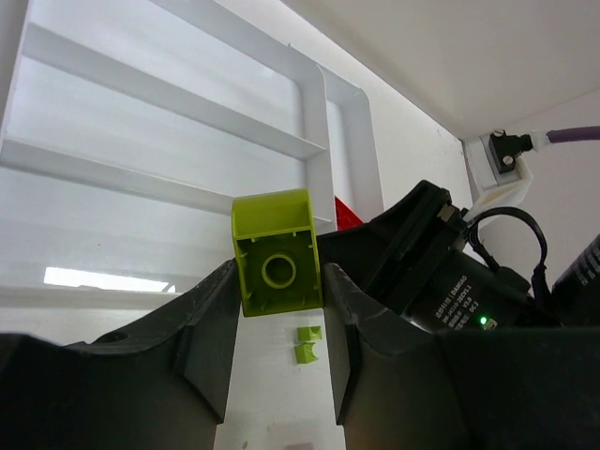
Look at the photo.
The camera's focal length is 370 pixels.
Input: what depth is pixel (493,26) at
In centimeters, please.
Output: 53.5 cm
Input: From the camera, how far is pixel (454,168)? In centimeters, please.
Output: 73.5 cm
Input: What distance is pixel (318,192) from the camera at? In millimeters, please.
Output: 383 mm
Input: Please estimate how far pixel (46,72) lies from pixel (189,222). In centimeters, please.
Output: 13.9 cm
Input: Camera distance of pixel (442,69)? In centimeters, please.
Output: 61.9 cm
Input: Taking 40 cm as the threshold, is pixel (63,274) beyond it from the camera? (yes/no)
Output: no
